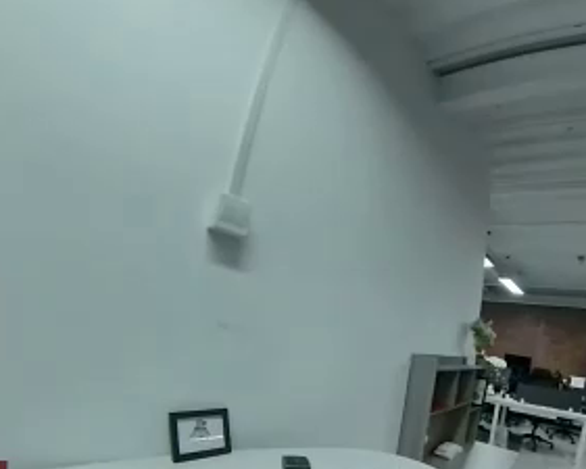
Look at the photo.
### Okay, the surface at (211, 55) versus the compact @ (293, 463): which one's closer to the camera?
The compact @ (293, 463).

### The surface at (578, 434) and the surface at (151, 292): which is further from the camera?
The surface at (578, 434).

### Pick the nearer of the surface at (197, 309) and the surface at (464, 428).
The surface at (197, 309).

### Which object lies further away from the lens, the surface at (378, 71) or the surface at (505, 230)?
The surface at (505, 230).

